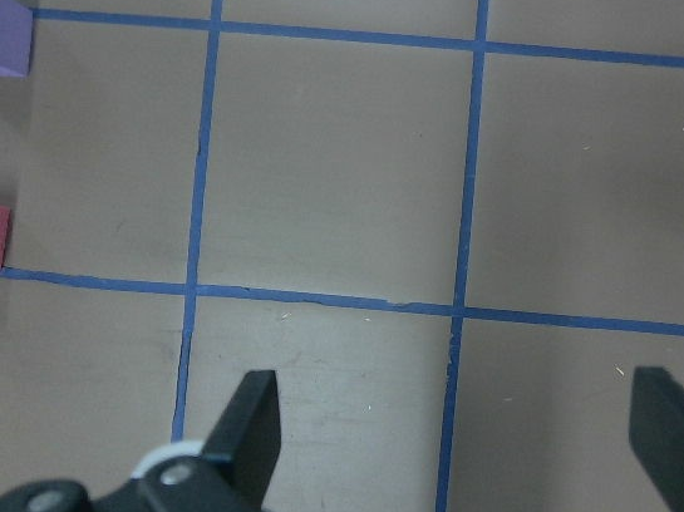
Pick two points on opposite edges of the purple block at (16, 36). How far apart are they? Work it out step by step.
Real size ≈ 6.2 cm
Edges: (16, 3), (16, 75)
Size in pixels = 75 − 3 = 72 px
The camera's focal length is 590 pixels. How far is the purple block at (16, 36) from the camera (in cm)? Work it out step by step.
Depth = focal length × real size / size in pixels = 590 × 6.2 / 72 = 50.8 cm
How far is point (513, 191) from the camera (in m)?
0.521
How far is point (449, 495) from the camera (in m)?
0.519
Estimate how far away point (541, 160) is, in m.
0.521
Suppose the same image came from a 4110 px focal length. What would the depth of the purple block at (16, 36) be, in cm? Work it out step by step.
Depth = focal length × real size / size in pixels = 4110 × 6.2 / 72 = 353.9 cm
